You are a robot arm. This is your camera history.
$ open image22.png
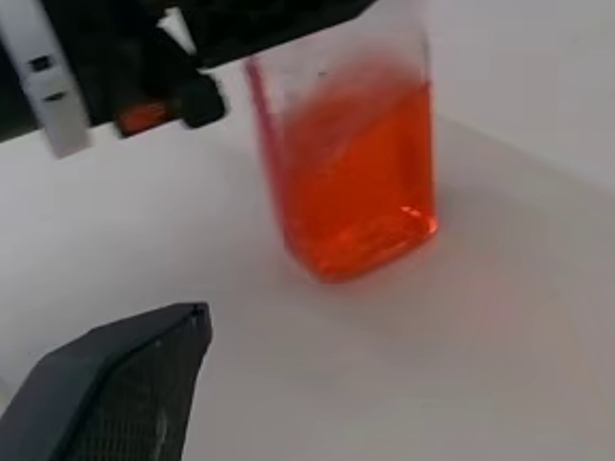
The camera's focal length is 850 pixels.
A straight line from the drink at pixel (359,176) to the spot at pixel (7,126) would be 11 cm long.
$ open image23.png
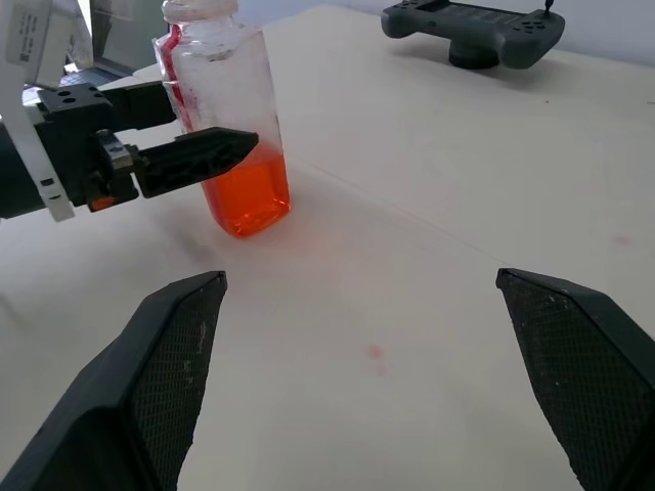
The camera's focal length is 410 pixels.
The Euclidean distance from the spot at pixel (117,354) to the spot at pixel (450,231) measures 25 cm.
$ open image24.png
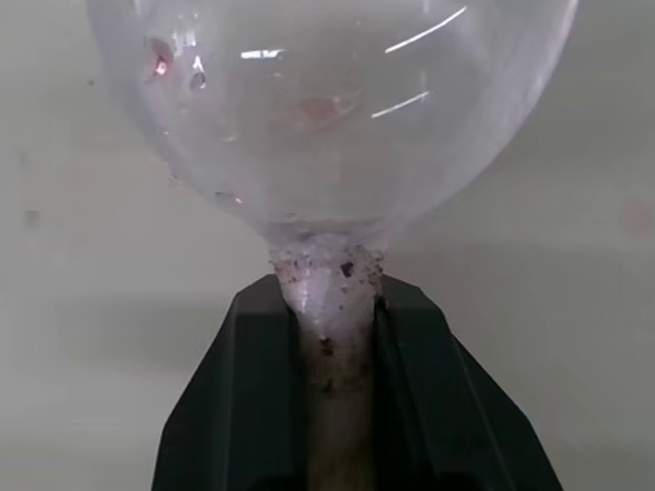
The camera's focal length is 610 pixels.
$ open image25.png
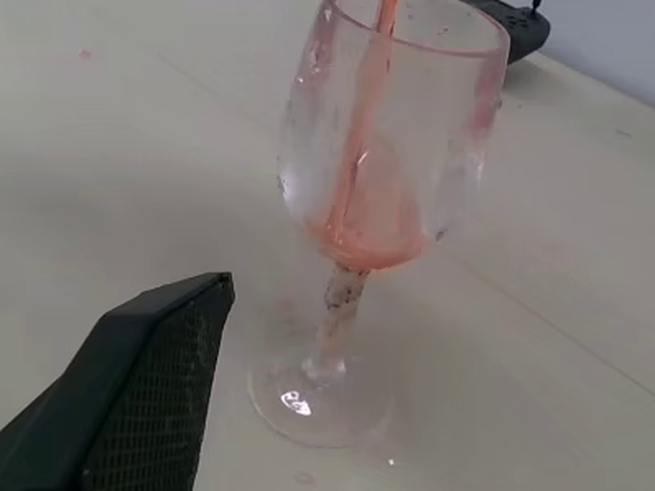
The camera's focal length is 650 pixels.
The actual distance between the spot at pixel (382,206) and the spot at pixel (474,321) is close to 15 cm.
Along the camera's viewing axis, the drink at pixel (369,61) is 18 cm out.
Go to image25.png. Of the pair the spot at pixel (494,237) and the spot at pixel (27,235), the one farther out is the spot at pixel (494,237).
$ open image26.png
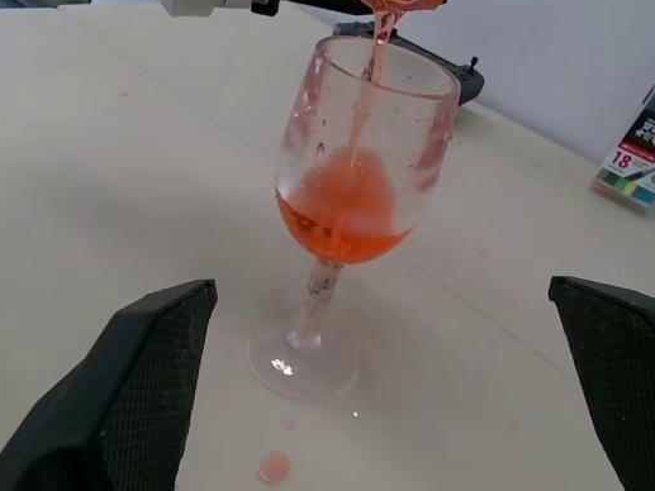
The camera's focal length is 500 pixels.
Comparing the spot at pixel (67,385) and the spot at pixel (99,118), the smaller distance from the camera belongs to the spot at pixel (67,385).
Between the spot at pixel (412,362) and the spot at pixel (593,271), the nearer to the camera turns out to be the spot at pixel (412,362).
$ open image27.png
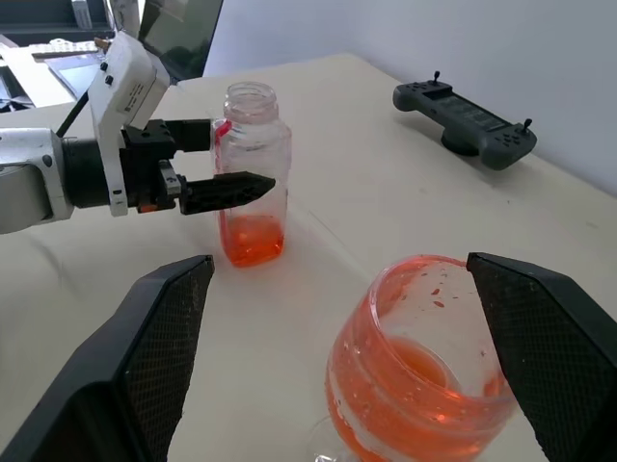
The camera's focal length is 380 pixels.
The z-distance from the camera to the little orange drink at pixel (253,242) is 33 cm.
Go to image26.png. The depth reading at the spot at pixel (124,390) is 6 cm.
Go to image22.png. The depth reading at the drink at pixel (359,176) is 28 cm.
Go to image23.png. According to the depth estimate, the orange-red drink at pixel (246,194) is 27 cm from the camera.
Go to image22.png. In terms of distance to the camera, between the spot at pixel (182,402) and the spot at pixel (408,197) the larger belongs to the spot at pixel (408,197).
